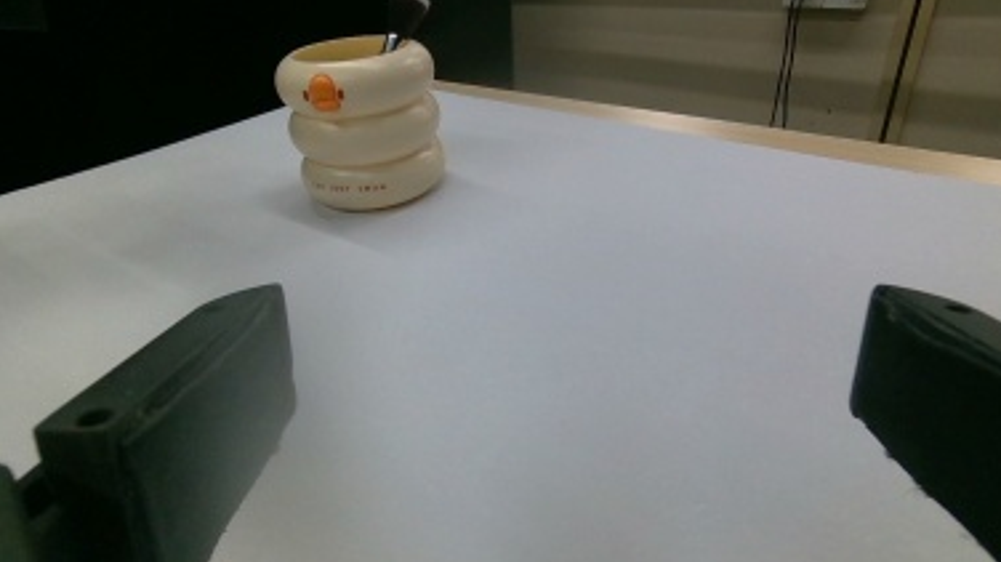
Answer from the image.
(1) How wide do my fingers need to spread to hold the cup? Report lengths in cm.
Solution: 10 cm.
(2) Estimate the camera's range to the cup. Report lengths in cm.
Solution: 36 cm.
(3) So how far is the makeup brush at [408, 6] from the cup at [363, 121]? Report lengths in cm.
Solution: 9 cm.
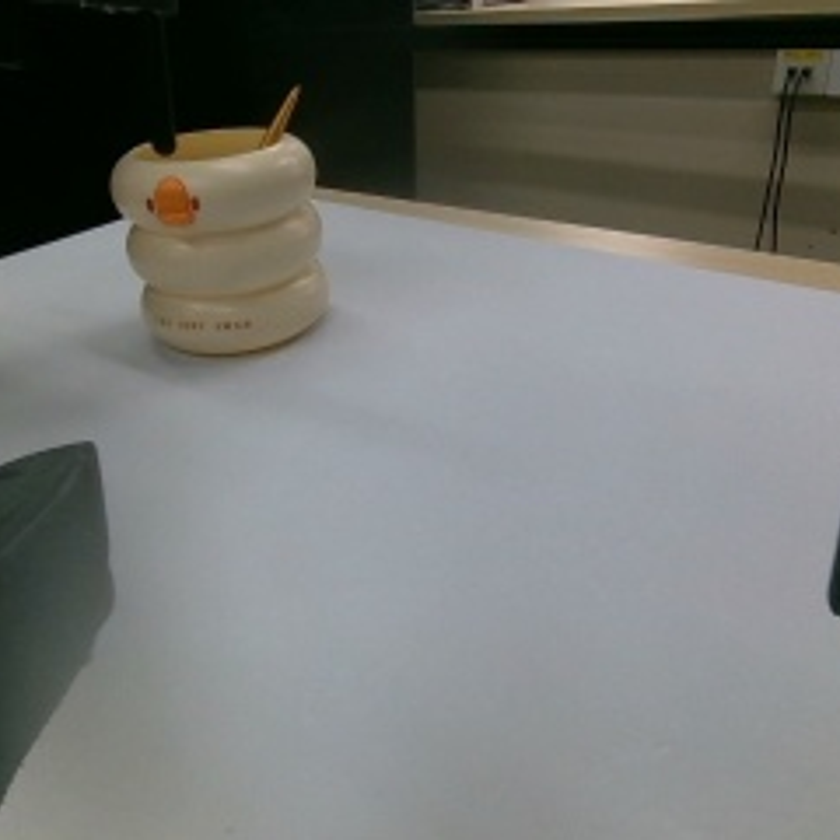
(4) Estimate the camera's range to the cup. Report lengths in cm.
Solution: 35 cm.
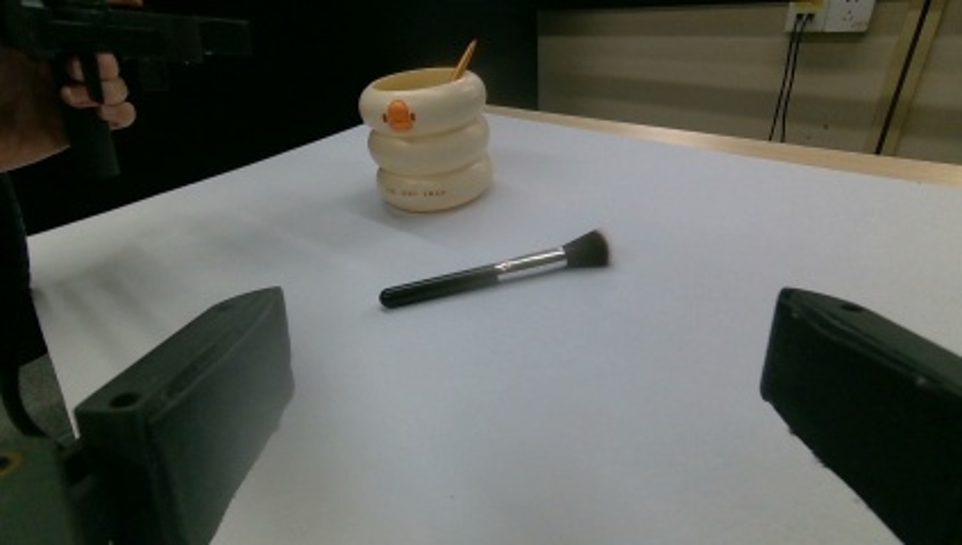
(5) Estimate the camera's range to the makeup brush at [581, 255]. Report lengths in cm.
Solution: 31 cm.
